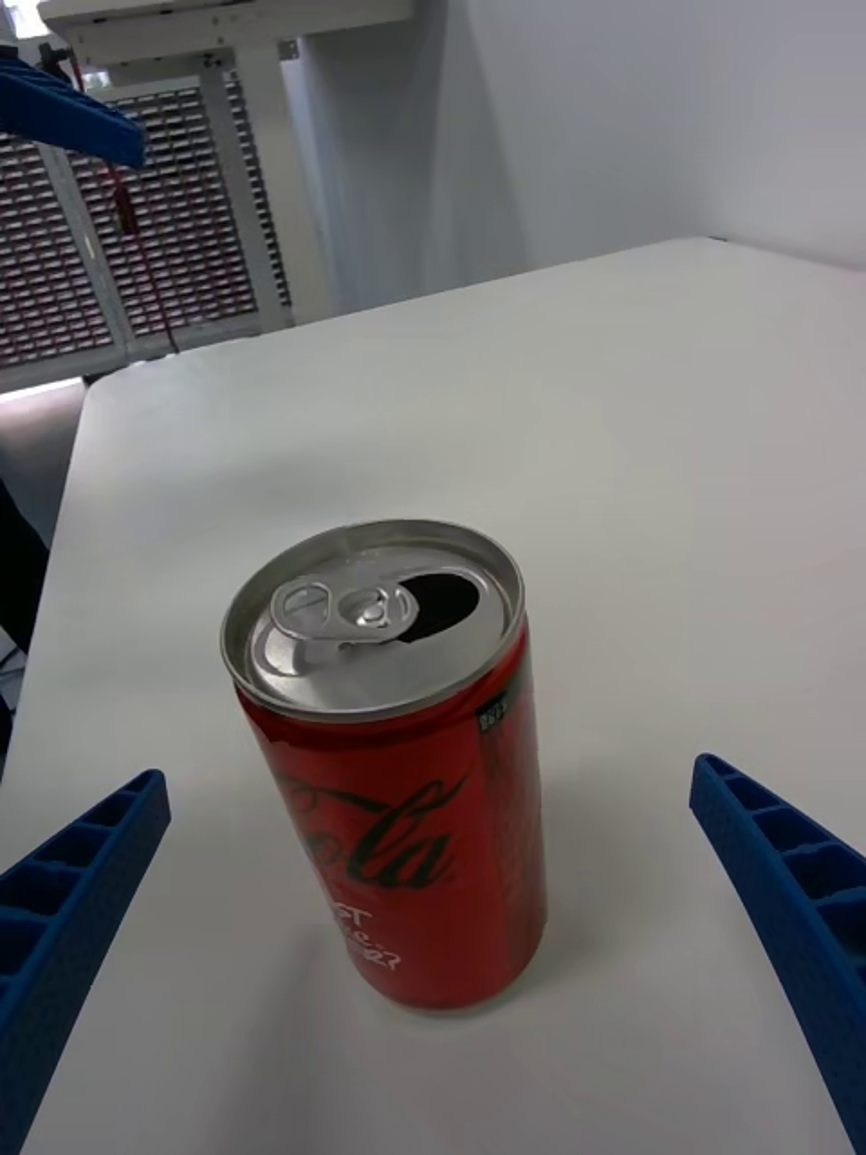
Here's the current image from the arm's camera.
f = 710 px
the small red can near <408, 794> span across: 4.7 cm
